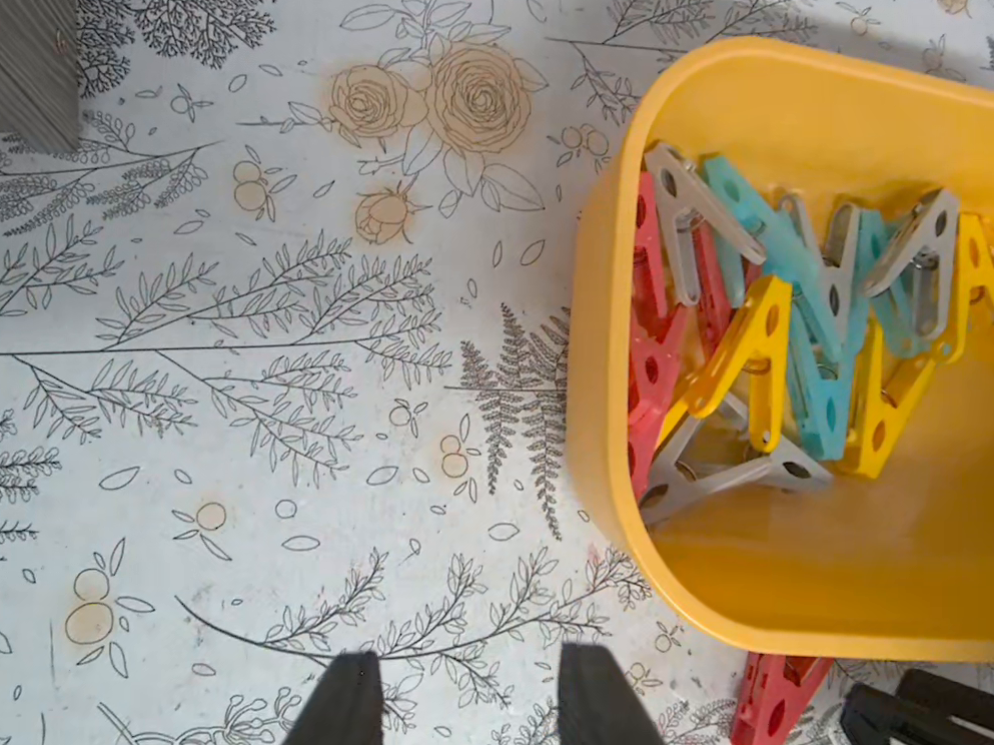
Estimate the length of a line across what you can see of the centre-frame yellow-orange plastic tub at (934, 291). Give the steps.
Actual size: about 16.2 cm
Opposite edges: (910, 659), (949, 82)
Size in pixels = sqrt((949 - 910)^2 + (659 - 82)^2) = 578 px
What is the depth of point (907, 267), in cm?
26.2
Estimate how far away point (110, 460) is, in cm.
20.5
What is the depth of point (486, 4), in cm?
25.5
